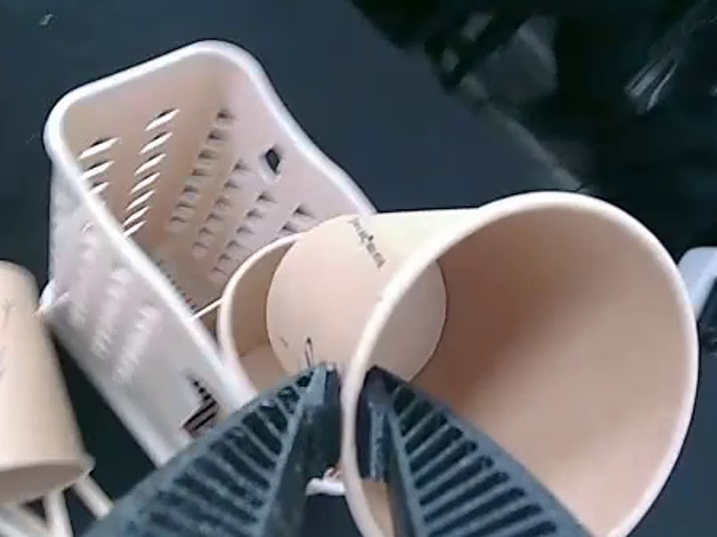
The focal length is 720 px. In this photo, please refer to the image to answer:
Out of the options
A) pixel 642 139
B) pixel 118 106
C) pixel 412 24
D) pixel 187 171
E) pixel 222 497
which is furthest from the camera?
pixel 642 139

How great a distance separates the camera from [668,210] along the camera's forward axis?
0.917 metres

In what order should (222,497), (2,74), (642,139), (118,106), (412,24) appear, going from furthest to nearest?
1. (642,139)
2. (412,24)
3. (2,74)
4. (118,106)
5. (222,497)

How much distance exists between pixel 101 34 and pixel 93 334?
0.191 metres

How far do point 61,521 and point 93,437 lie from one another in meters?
0.038

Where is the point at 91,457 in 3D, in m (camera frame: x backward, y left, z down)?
(-0.336, 0.120, 0.086)

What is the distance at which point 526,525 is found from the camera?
90 mm

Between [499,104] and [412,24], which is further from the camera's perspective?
[499,104]

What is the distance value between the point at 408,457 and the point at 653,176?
90.7 cm

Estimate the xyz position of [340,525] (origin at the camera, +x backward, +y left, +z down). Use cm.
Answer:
(-36.5, 0.9, 12.8)

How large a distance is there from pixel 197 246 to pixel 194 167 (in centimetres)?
5.6

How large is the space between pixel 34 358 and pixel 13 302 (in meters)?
0.025

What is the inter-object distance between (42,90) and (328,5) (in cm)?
18.1

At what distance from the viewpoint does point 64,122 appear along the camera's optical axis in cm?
22.4

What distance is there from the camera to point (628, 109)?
0.949 metres

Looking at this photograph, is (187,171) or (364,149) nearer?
(187,171)

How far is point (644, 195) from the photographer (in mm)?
938

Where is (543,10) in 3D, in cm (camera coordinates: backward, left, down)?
(-74.3, -19.1, -26.7)

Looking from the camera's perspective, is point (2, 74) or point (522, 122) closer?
point (2, 74)

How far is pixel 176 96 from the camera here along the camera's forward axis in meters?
0.255

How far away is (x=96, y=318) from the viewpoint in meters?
0.285

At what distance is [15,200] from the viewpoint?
1.188ft

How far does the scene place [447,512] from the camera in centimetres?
9.4
